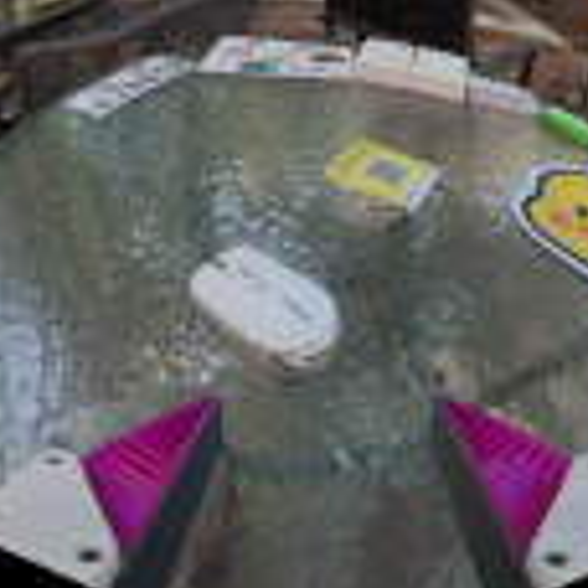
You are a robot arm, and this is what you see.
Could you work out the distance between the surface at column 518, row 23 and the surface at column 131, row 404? 289.2 cm
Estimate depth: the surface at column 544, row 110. 50.4 cm
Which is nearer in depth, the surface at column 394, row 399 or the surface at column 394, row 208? The surface at column 394, row 399
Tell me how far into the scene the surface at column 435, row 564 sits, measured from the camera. 18.4 cm
